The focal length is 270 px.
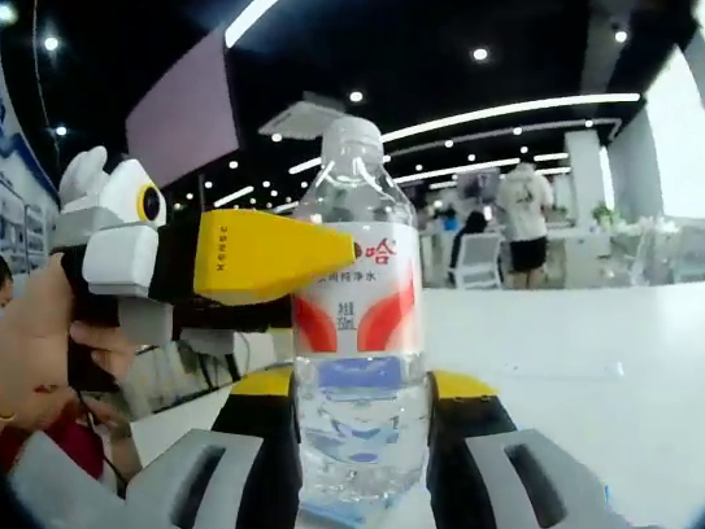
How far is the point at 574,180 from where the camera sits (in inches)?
148.68

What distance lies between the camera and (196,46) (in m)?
0.45

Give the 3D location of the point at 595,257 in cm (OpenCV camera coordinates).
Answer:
(254.4, -3.6, 206.2)

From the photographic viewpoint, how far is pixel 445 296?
3.391 feet

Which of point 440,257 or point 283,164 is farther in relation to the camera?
point 283,164

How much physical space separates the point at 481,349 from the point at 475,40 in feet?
10.36

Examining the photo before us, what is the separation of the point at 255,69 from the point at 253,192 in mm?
3137

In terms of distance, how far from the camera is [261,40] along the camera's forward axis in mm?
1860

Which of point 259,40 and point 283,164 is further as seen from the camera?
point 283,164

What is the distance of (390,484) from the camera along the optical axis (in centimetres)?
8.1

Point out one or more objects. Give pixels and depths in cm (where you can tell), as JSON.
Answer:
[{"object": "white bench", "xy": [669, 335]}, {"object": "bottle", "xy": [360, 335], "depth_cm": 8.6}]

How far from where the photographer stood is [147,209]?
0.422 ft

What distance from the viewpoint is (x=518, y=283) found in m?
2.41

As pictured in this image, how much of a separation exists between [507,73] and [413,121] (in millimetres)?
1778

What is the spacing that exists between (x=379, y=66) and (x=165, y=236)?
11.078 feet

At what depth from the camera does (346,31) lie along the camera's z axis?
6.382 feet

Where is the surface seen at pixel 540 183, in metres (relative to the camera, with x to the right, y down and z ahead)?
(1.789, -0.756, 2.096)

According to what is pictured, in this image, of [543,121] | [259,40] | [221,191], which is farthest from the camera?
[221,191]
